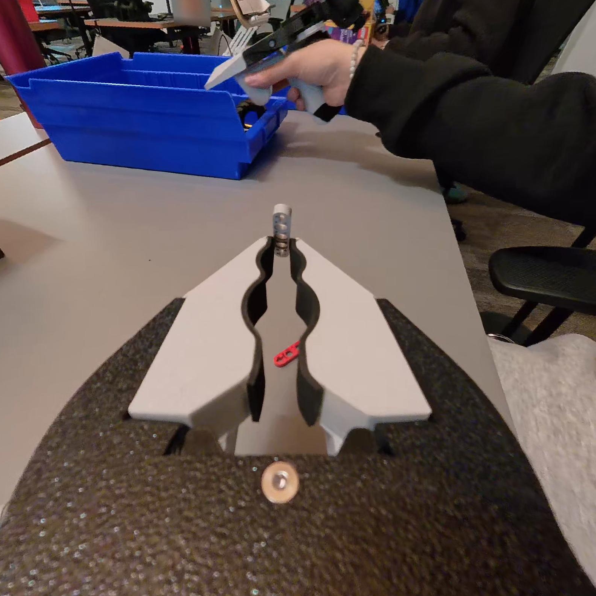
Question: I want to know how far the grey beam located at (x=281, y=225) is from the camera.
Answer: The grey beam located at (x=281, y=225) lies at roughly 5.2 inches from the camera.

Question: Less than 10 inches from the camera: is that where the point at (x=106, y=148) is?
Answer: no

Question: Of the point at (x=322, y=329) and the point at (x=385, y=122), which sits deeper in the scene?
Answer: Comparing the point at (x=322, y=329) with the point at (x=385, y=122), the object at greater depth is the point at (x=385, y=122).

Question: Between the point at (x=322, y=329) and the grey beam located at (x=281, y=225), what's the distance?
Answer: Measured in 3D, the distance from the point at (x=322, y=329) to the grey beam located at (x=281, y=225) is 2.5 inches.

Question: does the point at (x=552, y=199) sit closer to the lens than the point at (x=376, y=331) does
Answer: no

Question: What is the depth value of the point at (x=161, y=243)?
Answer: The range from the camera to the point at (x=161, y=243) is 11.1 inches.

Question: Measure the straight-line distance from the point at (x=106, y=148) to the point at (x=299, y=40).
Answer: The distance of the point at (x=106, y=148) from the point at (x=299, y=40) is about 10.8 inches.

